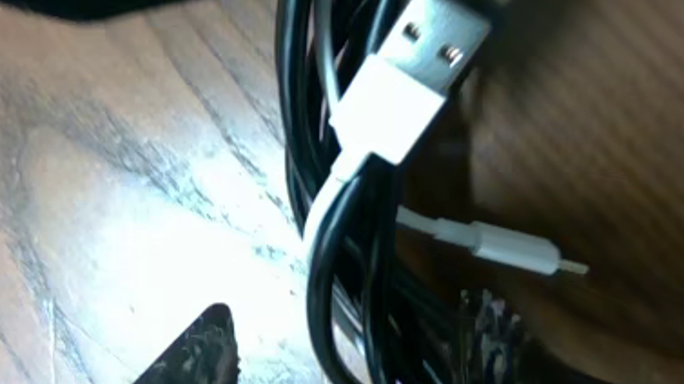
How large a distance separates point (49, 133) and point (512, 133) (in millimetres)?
119

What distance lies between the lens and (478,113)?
0.129 metres

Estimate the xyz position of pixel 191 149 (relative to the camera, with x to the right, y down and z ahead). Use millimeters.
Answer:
(-38, -11, 146)

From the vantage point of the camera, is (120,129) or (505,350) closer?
(505,350)

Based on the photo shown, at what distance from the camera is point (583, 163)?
12.5 centimetres

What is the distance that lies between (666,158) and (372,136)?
0.065 metres

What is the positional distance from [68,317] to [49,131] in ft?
0.166

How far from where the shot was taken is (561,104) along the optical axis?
124 mm

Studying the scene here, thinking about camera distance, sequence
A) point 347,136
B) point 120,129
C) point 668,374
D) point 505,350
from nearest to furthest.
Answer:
point 505,350
point 347,136
point 668,374
point 120,129

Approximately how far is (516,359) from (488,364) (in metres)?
0.013

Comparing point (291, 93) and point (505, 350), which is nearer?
point (505, 350)

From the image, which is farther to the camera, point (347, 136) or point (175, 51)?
point (175, 51)

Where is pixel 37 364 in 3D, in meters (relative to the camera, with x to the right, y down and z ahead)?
(-0.084, 0.048, 0.164)

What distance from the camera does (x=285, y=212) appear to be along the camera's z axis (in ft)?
0.466

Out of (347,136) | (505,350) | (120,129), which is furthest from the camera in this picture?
(120,129)

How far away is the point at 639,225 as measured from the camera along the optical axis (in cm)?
12.4

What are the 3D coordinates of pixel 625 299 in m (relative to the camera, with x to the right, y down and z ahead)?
(0.059, 0.022, 0.126)

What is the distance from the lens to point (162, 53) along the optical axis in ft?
0.478

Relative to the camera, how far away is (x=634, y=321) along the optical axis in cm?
12.6

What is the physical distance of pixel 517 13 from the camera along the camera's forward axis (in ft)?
0.409

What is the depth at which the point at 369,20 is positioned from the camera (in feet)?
0.338

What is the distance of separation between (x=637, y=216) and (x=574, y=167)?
16mm

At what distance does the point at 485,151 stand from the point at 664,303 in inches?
1.89
